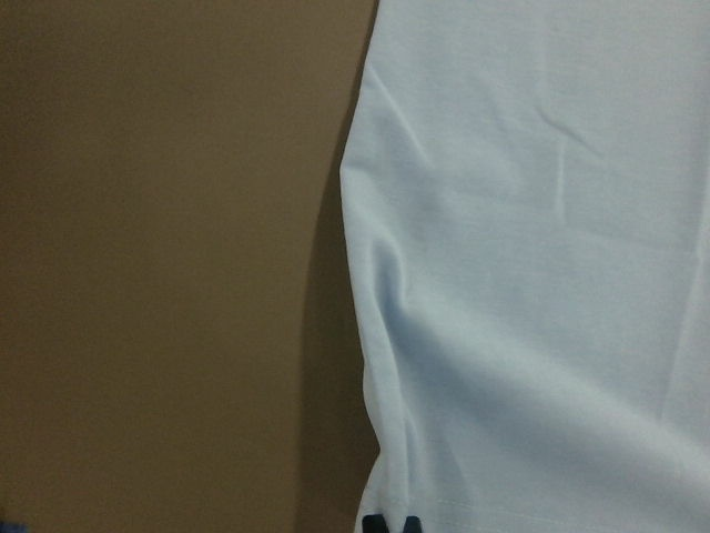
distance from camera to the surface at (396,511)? about 6.7 inches
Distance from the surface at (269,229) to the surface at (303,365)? about 1.9 inches
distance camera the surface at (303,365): about 7.0 inches
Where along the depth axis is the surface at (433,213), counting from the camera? about 7.5 inches
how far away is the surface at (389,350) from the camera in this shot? about 7.2 inches
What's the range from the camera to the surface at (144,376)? about 6.8 inches
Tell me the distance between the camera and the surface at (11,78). about 6.8 inches
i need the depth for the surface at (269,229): about 7.1 inches
